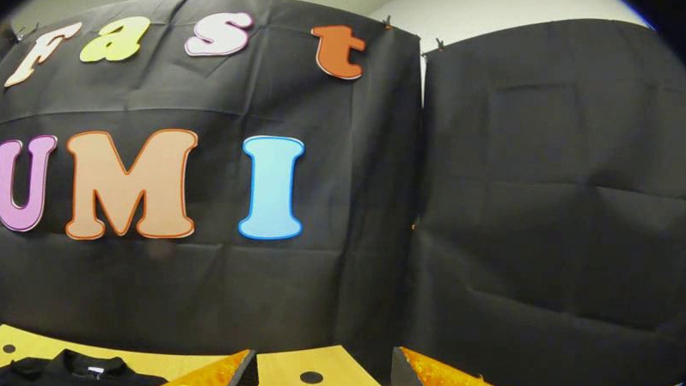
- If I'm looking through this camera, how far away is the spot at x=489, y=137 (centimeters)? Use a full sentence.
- The distance between the lens and the spot at x=489, y=137 is 78.6 centimeters.
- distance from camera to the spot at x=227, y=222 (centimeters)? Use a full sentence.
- The z-distance from the camera to the spot at x=227, y=222 is 63.9 centimeters.
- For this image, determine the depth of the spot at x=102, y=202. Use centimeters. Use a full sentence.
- Along the camera's viewing axis, the spot at x=102, y=202 is 49.1 centimeters out.
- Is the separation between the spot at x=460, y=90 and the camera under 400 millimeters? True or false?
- False
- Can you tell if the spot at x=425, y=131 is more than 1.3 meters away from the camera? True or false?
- False
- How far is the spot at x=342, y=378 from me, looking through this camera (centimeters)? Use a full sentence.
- In this image, the depth of the spot at x=342, y=378 is roughly 50.5 centimeters.
